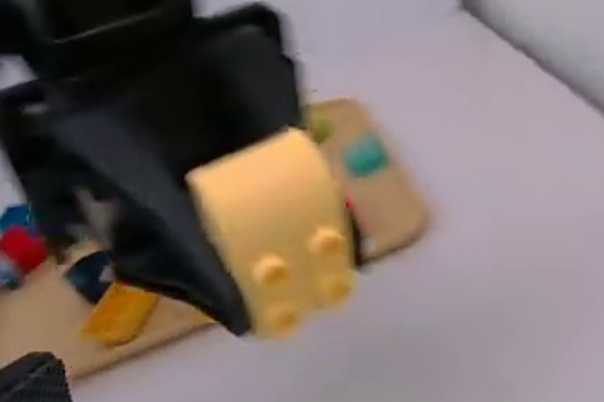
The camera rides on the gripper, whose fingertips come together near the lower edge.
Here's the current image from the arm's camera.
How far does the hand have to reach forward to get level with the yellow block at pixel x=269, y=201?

0.080 m

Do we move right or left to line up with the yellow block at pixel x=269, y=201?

left

